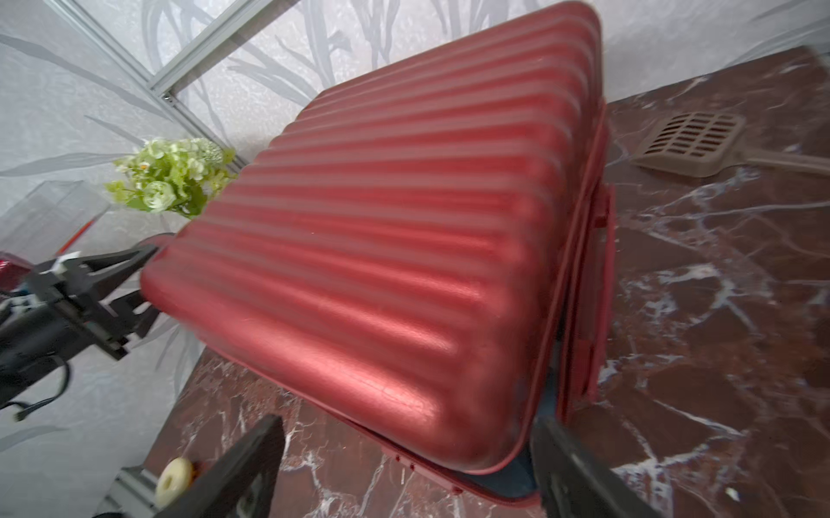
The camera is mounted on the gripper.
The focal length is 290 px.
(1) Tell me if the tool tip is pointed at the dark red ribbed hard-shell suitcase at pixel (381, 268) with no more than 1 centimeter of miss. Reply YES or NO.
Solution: NO.
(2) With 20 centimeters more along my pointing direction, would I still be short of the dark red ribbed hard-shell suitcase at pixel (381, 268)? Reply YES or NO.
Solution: NO.
